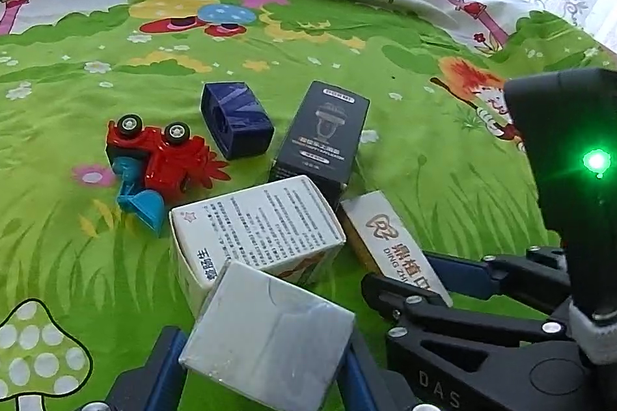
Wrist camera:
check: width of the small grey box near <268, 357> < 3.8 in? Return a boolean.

True

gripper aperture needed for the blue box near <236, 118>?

1.4 in.

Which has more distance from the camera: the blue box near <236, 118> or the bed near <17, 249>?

The blue box.

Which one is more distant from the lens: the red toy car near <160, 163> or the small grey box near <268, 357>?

The red toy car.

